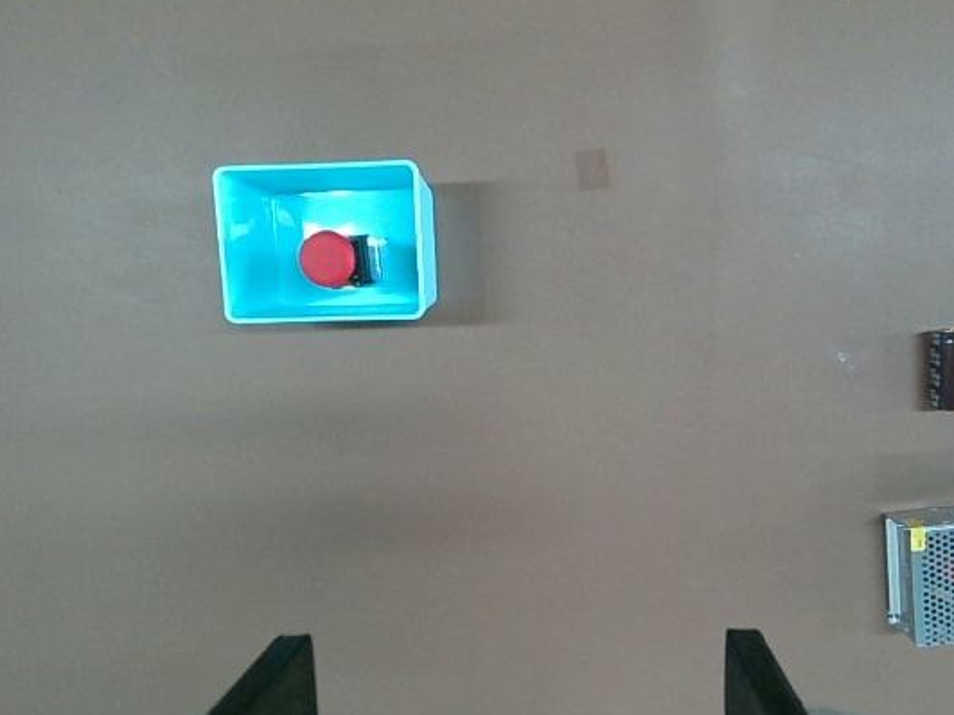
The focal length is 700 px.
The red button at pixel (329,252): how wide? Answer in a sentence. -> The red button at pixel (329,252) is roughly 38 mm across.
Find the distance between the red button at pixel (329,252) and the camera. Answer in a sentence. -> The photo places the red button at pixel (329,252) at a depth of 478 mm.
